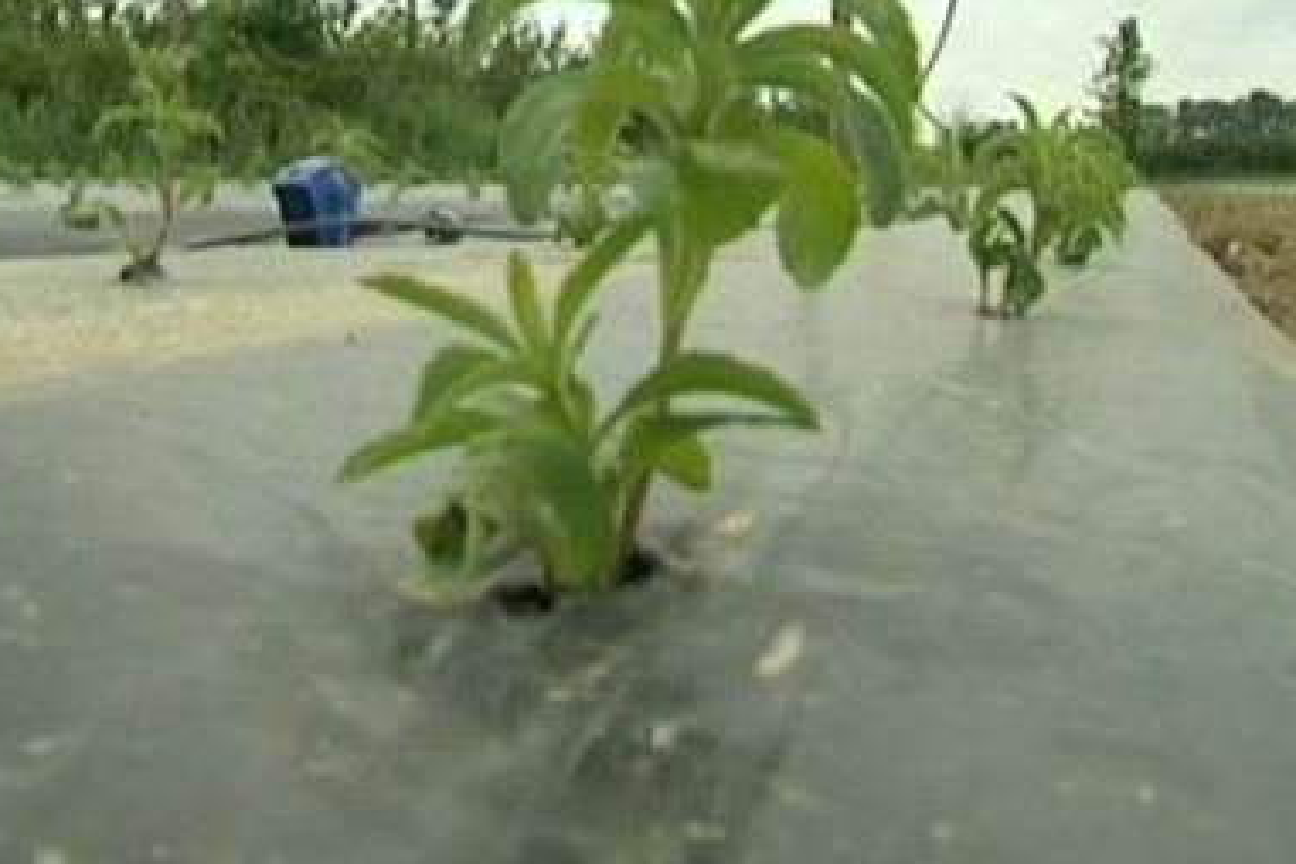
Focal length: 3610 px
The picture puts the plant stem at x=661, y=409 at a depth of 108 cm.
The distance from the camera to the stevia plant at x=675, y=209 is 106 cm.
